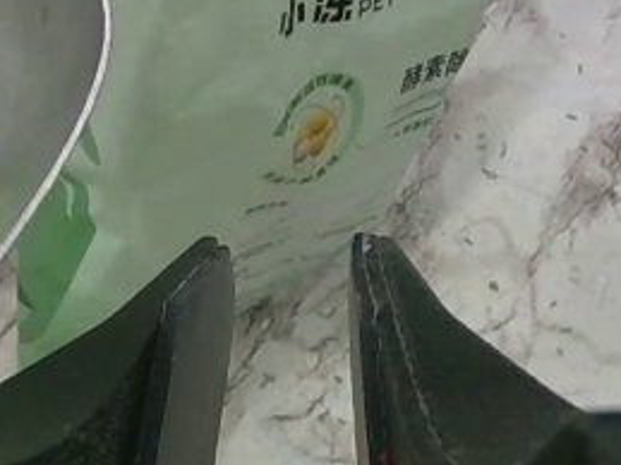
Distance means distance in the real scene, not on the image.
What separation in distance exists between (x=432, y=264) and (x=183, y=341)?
419 millimetres

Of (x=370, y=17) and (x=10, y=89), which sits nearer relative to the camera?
(x=10, y=89)

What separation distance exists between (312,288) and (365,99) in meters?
0.184

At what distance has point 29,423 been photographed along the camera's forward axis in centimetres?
7.8

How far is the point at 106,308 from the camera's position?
16.17 inches

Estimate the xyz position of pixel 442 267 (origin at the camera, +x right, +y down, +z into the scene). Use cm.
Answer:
(7.1, 1.8, 51.2)

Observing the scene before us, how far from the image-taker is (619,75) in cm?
56.6

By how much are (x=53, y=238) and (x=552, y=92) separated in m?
0.308

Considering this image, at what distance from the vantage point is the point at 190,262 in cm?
13.2

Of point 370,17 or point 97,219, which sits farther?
point 97,219

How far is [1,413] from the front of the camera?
8.1cm

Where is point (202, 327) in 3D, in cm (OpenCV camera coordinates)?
(-1.3, 1.1, 11.4)

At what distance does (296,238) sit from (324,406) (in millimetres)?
120

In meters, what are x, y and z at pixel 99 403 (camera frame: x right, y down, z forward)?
(-0.018, 0.015, 0.083)

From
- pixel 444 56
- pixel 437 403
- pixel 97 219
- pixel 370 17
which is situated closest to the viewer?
pixel 437 403

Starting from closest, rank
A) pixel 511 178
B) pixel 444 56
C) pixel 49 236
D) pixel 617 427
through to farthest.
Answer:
pixel 617 427 < pixel 444 56 < pixel 49 236 < pixel 511 178

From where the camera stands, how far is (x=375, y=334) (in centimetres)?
10.3

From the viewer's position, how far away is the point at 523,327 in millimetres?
503

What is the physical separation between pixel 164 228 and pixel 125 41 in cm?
9.3

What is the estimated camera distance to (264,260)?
0.399m

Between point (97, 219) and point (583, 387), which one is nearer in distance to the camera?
point (97, 219)

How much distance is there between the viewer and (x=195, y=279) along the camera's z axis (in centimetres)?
12.1

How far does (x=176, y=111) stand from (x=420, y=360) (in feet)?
0.653
